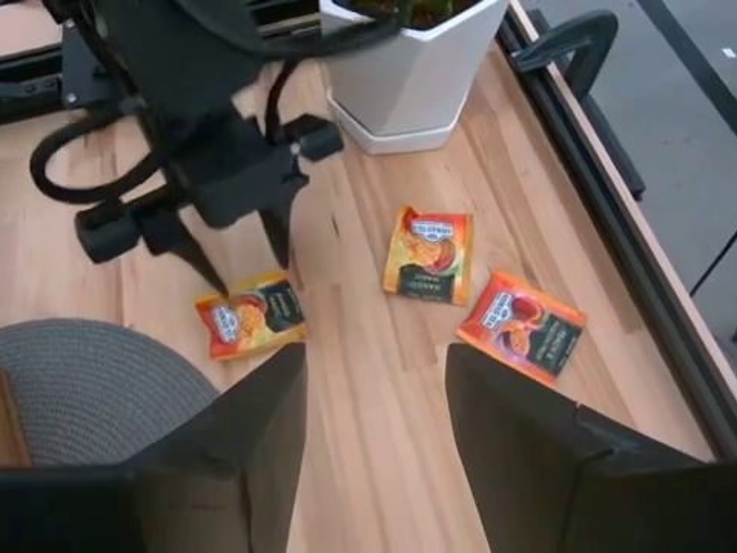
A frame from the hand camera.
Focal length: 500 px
What's the camera's distance to the white plant pot seen at x=409, y=69?
approximately 35.0 centimeters
Give the depth of the surface at x=464, y=521 relative to the camera.
approximately 32.6 centimeters
Along the viewing direction, how far away is the surface at x=605, y=248?
approximately 40.6 centimeters
How far away from the viewer does the surface at x=17, y=211 sit?
approximately 43.0 centimeters
How far does the camera sit from the surface at x=68, y=347?
approximately 37.4 centimeters
